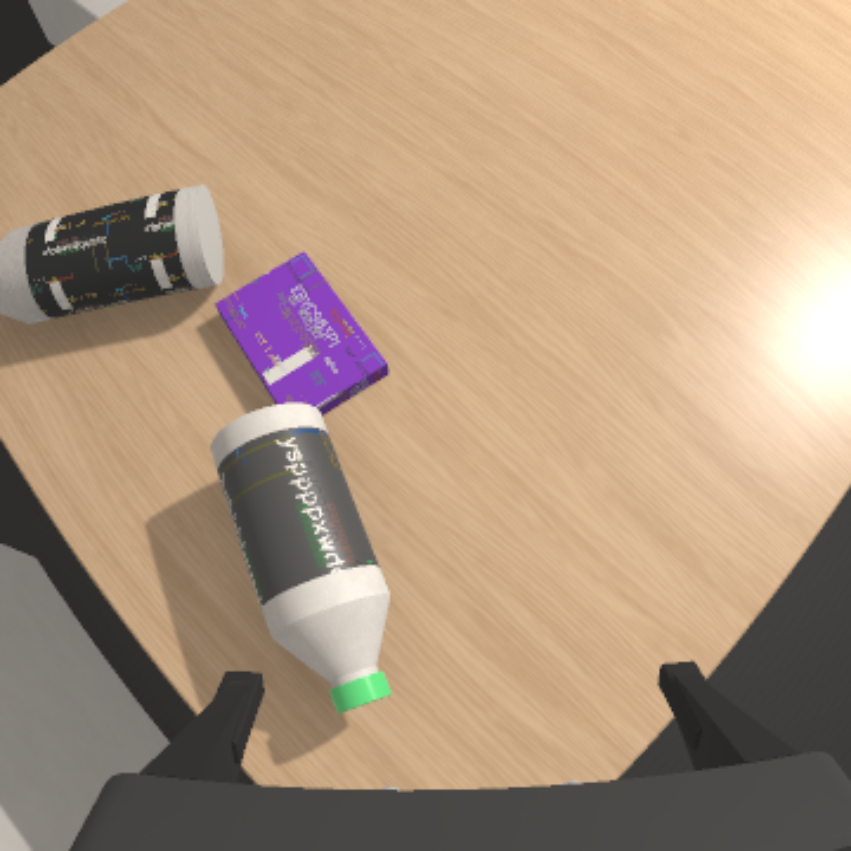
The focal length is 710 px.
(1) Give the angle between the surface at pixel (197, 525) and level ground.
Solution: 0 degrees.
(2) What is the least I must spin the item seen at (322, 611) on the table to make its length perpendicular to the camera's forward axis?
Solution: 68 degrees.
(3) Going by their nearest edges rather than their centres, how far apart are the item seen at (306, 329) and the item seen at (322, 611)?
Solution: 8 mm.
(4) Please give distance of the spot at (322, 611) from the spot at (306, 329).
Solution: 189 mm.
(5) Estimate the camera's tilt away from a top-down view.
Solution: 21 degrees.
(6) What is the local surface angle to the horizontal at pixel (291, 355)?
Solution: 0 degrees.
